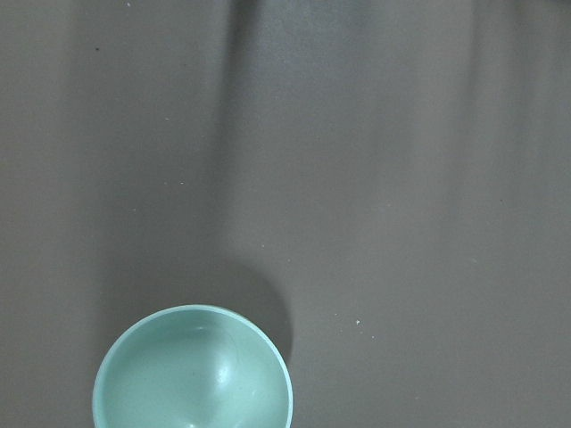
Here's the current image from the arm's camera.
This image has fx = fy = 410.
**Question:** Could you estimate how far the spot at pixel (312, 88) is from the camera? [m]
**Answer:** 0.341 m.

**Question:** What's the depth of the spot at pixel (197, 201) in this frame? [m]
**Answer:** 0.337 m.

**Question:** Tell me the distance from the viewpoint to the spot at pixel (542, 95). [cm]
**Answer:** 34.9 cm.

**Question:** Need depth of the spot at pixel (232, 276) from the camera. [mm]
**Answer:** 339 mm.

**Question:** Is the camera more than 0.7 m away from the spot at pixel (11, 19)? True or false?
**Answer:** False.

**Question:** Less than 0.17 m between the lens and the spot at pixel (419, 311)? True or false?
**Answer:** False.

